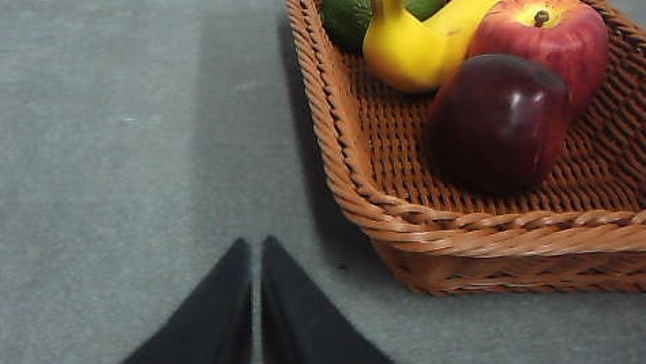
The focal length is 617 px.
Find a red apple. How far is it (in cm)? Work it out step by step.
Location: (540, 40)
Endpoints: (492, 9), (603, 76)
Size in pixels = sqrt((603 - 492)^2 + (76 - 9)^2) = 130 px
True size: about 6.6 cm
Distance from the camera = focal length * true size / size in pixels = 617 * 6.6 / 130 = 31.3 cm
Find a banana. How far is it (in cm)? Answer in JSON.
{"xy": [444, 25], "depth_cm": 36.0}
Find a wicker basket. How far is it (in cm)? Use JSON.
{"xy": [356, 175], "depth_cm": 23.1}
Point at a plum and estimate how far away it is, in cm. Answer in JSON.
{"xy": [499, 122], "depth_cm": 27.8}
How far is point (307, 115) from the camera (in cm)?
37.9
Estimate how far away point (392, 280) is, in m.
0.27
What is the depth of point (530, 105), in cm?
27.5
